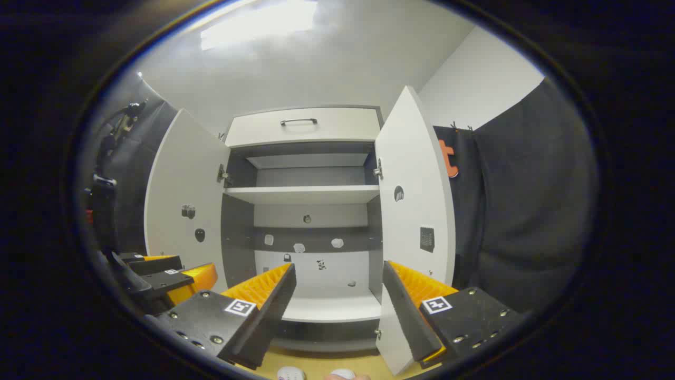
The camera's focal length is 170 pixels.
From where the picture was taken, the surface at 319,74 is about 129.6 cm away.
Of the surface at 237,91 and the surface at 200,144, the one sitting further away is the surface at 237,91.
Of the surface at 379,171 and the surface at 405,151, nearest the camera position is the surface at 405,151.
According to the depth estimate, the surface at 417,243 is 24.2 cm from the camera.
